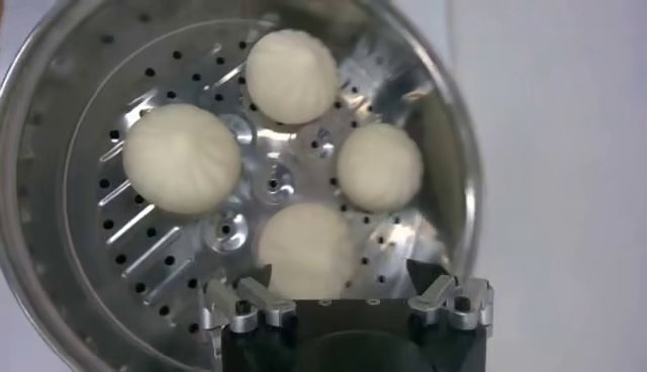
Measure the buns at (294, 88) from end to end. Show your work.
Physical size ≈ 7.2 cm
Edge pixels: (282, 29), (301, 122)
Size in pixels = √((301 - 282)² + (122 - 29)²) = 95 px
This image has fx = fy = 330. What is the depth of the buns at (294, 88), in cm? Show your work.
Depth = focal length · physical size / size in pixels = 330 · 7.2 / 95 = 25.0 cm
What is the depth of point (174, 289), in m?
0.231
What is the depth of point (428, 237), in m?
0.280
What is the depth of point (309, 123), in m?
0.285
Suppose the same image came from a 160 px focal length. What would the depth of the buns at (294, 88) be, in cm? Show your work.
Depth = focal length · physical size / size in pixels = 160 · 7.2 / 95 = 12.1 cm
